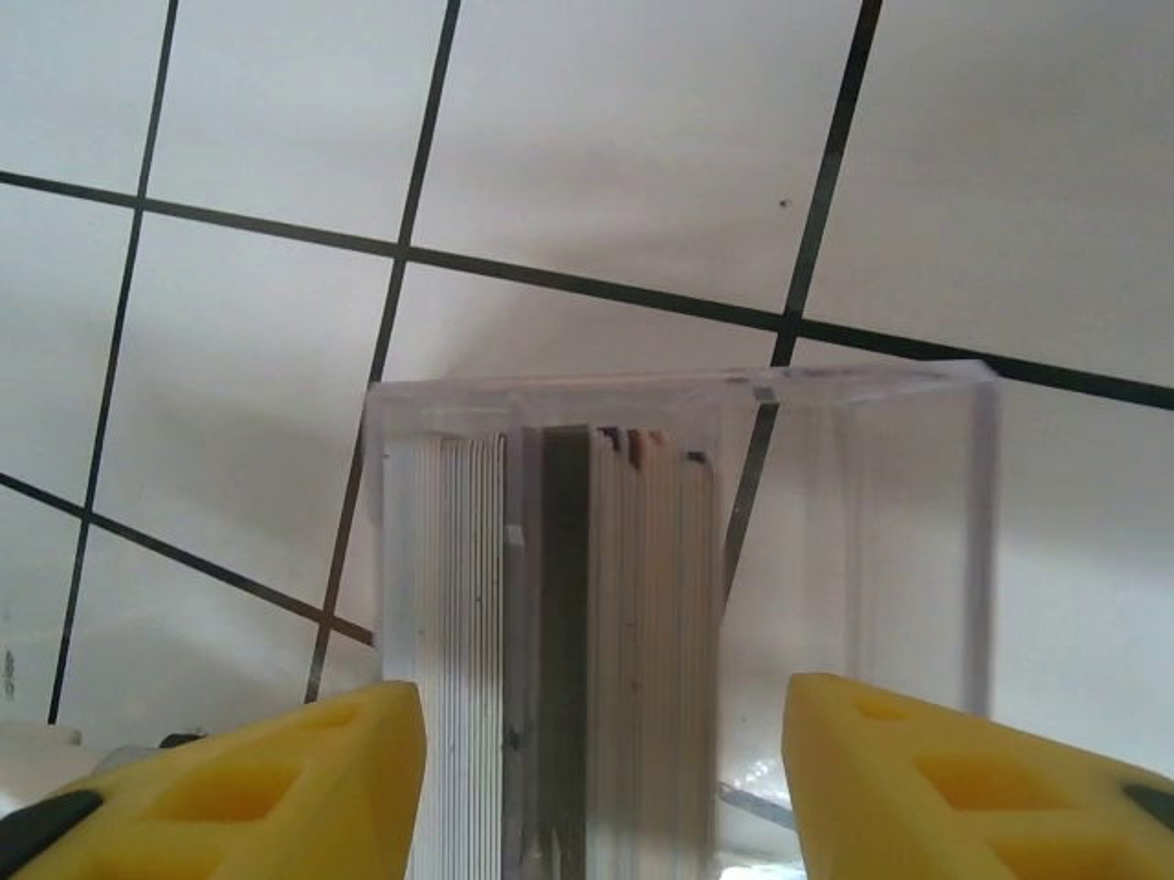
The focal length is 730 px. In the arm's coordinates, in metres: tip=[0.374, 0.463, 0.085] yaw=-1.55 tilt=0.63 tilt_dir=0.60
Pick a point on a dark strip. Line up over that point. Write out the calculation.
Dark strip: at (112, 367)
Where the gripper would land: (718, 620)
Error right in the picture: about -0.188 m
Error up in the picture: about 0.071 m
Picture right, in the arm's axes = (cos(yaw), sin(yaw)) = (cos(-1.55), sin(-1.55)) = (0.021, -1.000)
Picture up, in the arm's axes = (-sin(yaw), cos(yaw)) = (1.000, 0.021)
Move = error right * picture right + error up * picture up = -0.188 * (0.021, -1.000) + 0.071 * (1.000, 0.021) = (0.067, 0.189) m
New position = tip + move = (0.374, 0.463) + (0.067, 0.189) = (0.441, 0.652) m
Distance to move = sqrt(0.067^2 + 0.189^2) = 0.201 m
Lined up already (within 0.02 m)? 0.201 >= 0.02, so no
